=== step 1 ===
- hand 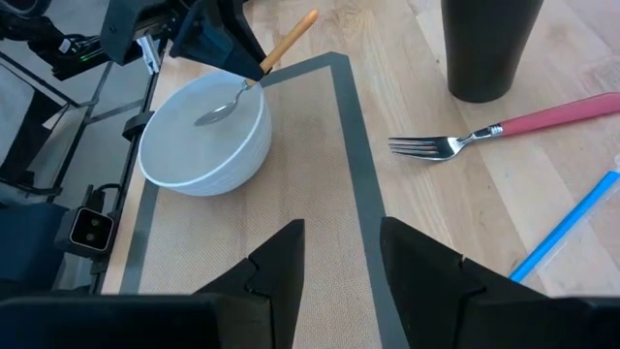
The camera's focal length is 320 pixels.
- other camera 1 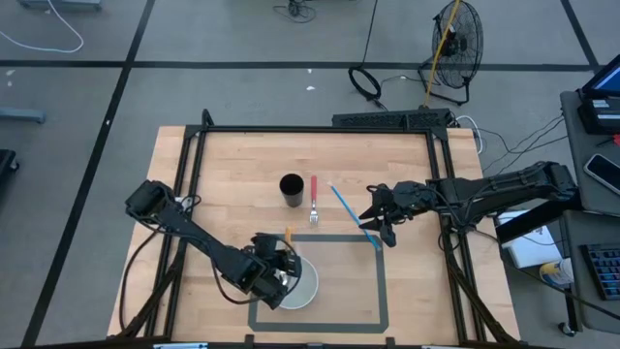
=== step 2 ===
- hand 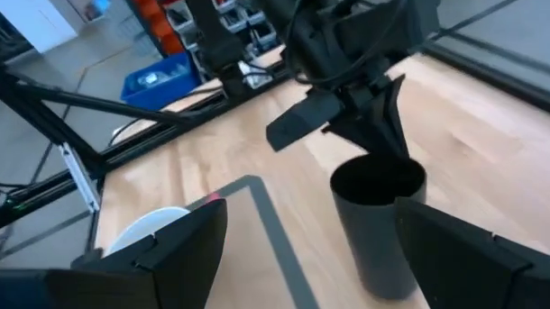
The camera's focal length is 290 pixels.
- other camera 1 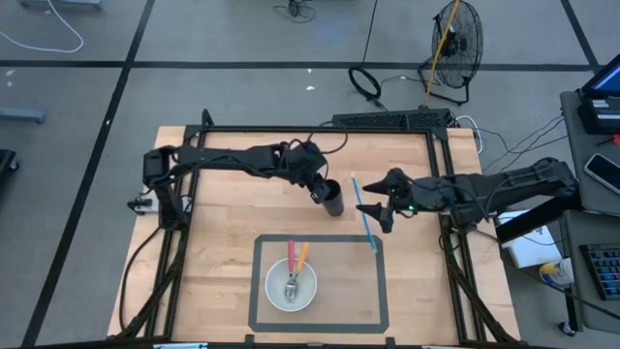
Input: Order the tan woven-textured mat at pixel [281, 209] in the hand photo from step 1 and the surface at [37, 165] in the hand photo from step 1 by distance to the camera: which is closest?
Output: tan woven-textured mat at pixel [281, 209] in the hand photo from step 1
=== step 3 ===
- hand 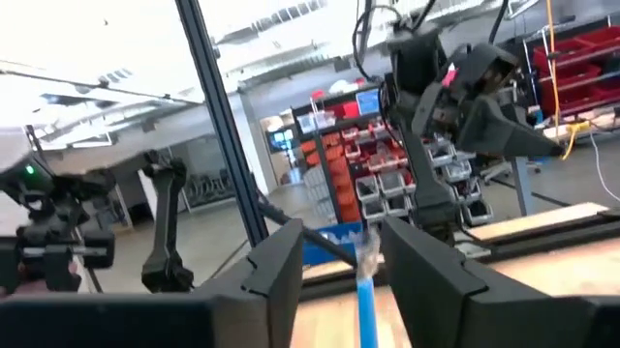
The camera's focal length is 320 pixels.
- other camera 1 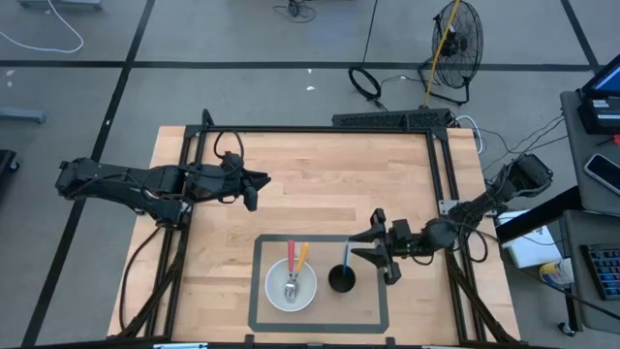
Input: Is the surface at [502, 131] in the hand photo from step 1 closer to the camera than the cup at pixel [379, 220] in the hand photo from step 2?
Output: no
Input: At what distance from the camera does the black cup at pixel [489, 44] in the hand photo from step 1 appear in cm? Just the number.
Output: 24.8
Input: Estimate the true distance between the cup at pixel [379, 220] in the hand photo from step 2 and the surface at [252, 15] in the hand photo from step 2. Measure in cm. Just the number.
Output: 214.2
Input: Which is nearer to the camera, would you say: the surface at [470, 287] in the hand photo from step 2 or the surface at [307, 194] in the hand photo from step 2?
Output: surface at [470, 287] in the hand photo from step 2
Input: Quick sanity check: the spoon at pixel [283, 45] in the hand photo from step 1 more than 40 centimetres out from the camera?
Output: no
